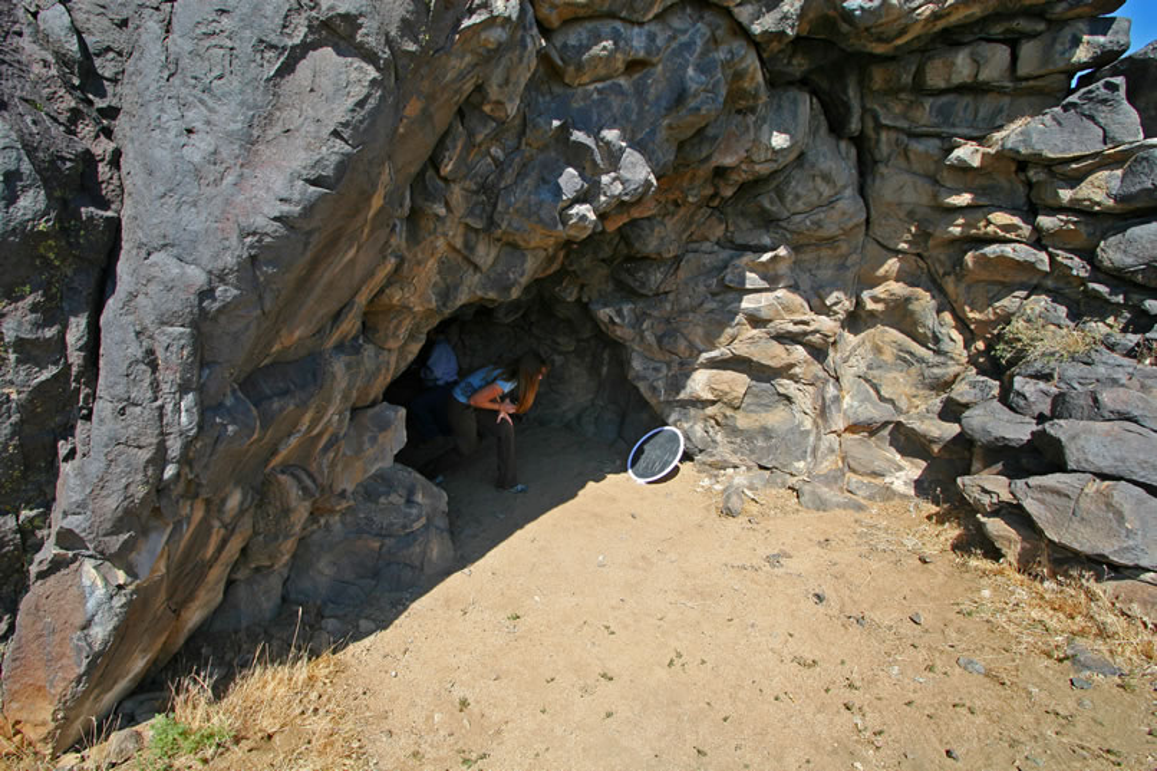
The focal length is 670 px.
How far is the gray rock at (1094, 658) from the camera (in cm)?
393.2
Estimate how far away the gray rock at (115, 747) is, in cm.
318.8
